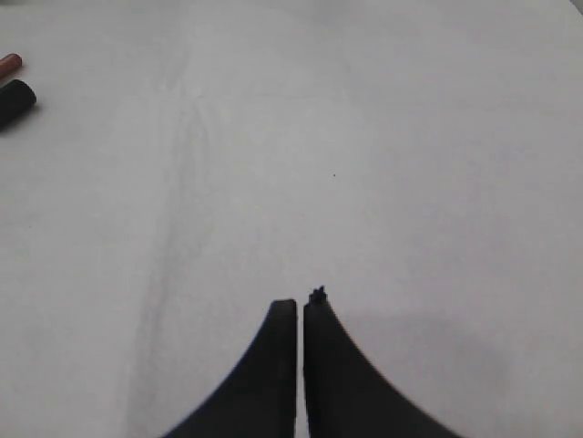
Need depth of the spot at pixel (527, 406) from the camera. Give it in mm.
205 mm

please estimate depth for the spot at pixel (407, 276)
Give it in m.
0.242 m

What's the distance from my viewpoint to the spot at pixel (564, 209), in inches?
11.2 in

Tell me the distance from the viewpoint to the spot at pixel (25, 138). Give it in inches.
10.9 in

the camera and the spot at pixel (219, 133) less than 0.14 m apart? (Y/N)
N

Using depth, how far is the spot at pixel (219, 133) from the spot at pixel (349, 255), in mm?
121 mm

